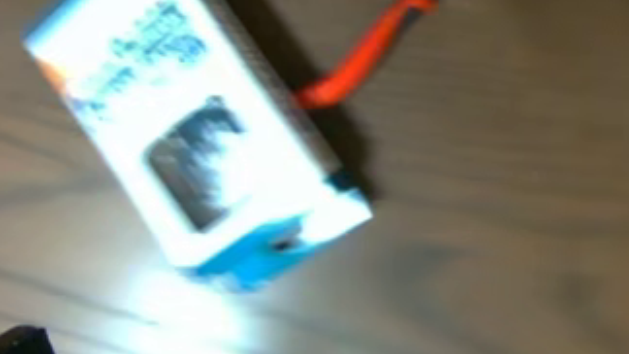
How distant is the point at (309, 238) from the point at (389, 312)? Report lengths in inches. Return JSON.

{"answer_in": 2.1}

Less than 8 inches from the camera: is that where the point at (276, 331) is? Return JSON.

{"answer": false}

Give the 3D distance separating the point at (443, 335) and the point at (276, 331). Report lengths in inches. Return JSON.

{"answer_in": 3.0}

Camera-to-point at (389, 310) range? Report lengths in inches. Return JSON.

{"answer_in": 11.3}

